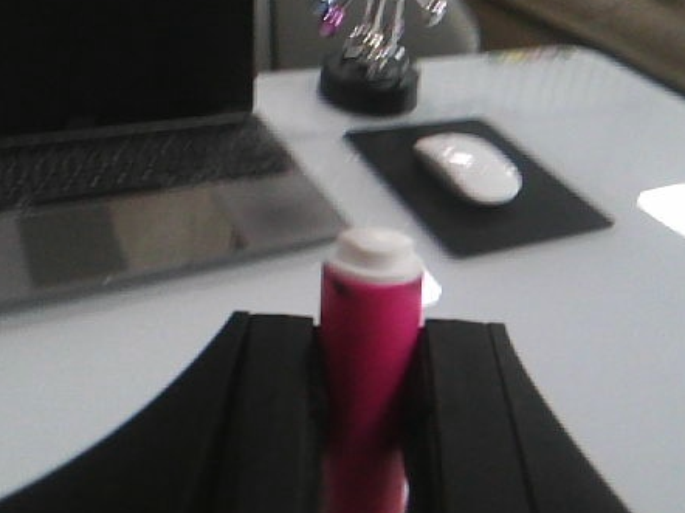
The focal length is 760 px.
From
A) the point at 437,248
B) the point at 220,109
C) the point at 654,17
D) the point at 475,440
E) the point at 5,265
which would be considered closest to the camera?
the point at 475,440

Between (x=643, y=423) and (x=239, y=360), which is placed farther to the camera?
(x=643, y=423)

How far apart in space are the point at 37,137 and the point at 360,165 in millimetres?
269

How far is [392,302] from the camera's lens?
10.3 cm

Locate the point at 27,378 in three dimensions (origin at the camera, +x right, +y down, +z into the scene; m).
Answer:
(-0.171, 0.066, 0.429)

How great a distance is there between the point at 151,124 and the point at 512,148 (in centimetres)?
34.2

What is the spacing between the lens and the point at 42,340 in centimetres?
45.5

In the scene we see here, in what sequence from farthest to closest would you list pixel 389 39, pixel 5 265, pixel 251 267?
pixel 389 39 → pixel 251 267 → pixel 5 265

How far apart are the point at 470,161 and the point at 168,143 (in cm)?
25.8

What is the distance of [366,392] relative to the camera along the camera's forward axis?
107 millimetres

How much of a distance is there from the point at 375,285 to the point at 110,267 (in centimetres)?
42.9

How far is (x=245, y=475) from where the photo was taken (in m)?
0.084

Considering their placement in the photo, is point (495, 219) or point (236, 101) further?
point (236, 101)

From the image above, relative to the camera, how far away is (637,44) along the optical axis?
142.5cm

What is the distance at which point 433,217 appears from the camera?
2.002 ft

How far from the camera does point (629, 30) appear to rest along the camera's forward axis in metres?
1.444

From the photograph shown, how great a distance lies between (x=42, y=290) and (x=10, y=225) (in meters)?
0.078

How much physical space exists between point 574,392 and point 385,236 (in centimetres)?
39.2

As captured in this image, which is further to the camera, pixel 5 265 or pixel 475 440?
pixel 5 265

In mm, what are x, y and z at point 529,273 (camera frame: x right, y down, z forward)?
(139, 13, 562)

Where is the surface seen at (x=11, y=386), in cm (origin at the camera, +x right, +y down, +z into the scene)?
(-17.7, 6.9, 42.4)

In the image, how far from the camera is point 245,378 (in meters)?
0.100

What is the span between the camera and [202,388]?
0.096 meters
